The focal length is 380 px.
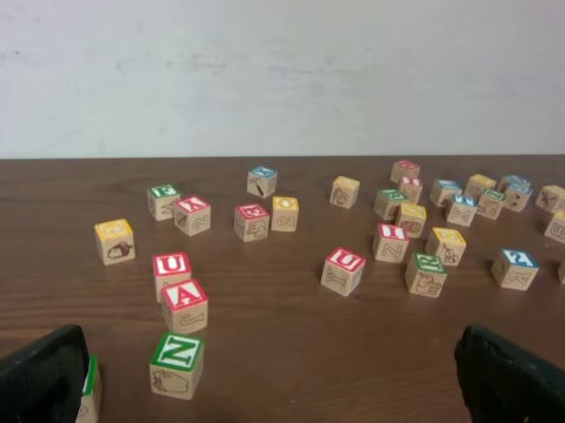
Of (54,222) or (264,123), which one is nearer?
(54,222)

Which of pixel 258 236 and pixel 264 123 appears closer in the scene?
pixel 258 236

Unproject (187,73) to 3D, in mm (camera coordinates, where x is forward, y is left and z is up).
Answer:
(545, 137, 199)

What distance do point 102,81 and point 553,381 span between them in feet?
1.90

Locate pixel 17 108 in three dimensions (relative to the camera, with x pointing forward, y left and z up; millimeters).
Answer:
(506, 363, 141)

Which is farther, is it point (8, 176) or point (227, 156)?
point (227, 156)

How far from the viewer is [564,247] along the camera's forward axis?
0.50m

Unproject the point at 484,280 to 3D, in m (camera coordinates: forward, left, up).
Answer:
(0.417, -0.217, -0.074)

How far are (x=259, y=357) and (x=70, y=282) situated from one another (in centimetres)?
18.6

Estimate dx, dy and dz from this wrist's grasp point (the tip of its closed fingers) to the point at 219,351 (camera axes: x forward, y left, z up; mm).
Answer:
(201, 45, -76)

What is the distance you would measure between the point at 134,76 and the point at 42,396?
0.53m

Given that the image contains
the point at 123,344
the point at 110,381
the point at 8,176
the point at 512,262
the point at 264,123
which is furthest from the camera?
the point at 264,123

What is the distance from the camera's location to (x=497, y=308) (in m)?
0.38

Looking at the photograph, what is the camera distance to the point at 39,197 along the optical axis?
0.45m

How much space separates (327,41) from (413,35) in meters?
0.14

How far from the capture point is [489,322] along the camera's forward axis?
1.187 ft

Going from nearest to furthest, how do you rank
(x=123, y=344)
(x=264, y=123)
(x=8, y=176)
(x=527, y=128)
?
(x=123, y=344)
(x=8, y=176)
(x=264, y=123)
(x=527, y=128)

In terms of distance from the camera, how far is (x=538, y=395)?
6.6 centimetres

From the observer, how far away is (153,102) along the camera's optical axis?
1.810 ft

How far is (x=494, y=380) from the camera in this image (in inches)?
3.08

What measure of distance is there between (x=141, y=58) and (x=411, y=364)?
0.49m

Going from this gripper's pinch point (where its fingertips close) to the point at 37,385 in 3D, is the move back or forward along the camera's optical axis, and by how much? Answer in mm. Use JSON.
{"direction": "back", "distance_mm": 20}

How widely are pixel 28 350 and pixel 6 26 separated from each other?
0.55m

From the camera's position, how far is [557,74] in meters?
0.73

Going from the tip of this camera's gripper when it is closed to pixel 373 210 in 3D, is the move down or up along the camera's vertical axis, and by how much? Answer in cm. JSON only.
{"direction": "up", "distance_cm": 3.5}

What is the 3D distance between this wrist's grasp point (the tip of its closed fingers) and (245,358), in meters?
0.21

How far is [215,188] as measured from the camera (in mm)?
527
